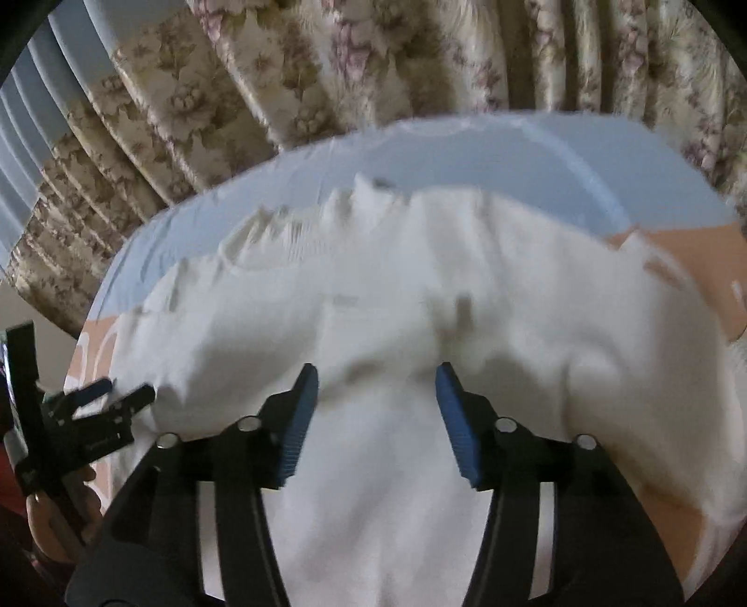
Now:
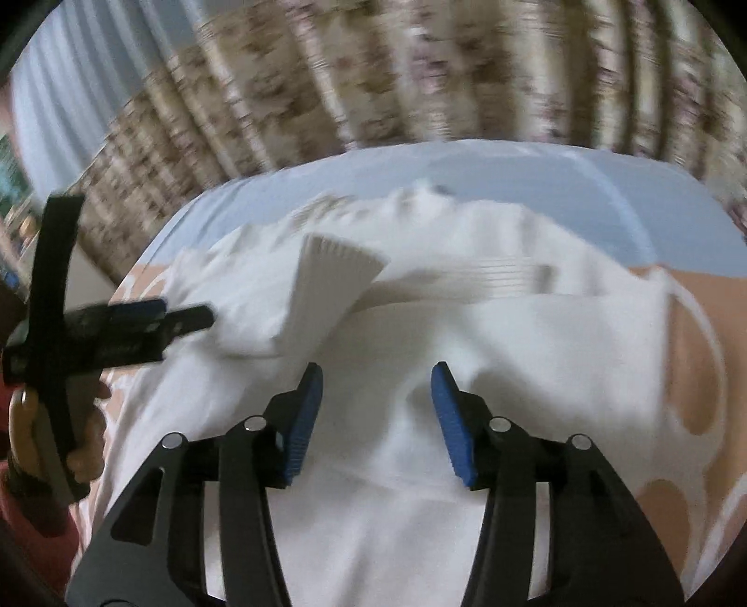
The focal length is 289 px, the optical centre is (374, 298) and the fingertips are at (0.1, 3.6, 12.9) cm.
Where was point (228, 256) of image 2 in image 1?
[170, 300]
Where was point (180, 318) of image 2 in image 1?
[132, 403]
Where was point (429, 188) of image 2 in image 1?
[369, 184]
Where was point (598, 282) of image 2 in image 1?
[576, 261]
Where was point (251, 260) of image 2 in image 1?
[194, 301]
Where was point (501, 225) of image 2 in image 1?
[460, 216]
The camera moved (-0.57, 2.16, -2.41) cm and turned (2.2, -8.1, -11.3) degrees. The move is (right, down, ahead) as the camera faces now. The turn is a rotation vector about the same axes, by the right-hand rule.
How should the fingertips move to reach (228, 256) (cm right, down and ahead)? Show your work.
Match in image 1: (170, 300)
Lens distortion: too large to triangulate
Estimated depth ≈ 30.3 cm
Right of the camera ≈ -17.0 cm
Down from the camera ≈ -4.9 cm
Offset = (right, down, depth) - fingertips = (-17.0, -4.9, 30.3) - (0.1, 3.6, 12.9) = (-17.1, -8.5, 17.4) cm
Between the fingers? no
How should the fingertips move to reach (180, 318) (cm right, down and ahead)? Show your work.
Match in image 1: (132, 403)
Lens distortion: too large to triangulate
Estimated depth ≈ 15.3 cm
Right of the camera ≈ -12.3 cm
Down from the camera ≈ 1.3 cm
Offset = (right, down, depth) - fingertips = (-12.3, 1.3, 15.3) - (0.1, 3.6, 12.9) = (-12.4, -2.3, 2.4) cm
Between the fingers? no
